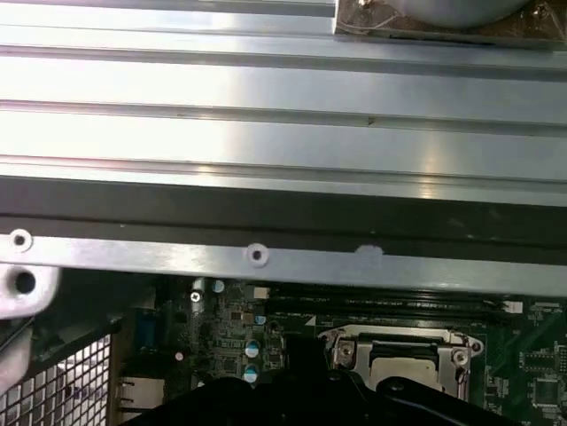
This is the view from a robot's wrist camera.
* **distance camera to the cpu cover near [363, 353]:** 211 millimeters
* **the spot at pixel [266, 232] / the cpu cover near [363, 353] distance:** 168 millimeters
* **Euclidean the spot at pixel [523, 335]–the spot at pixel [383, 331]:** 88 millimeters
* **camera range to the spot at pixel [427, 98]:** 247 millimeters
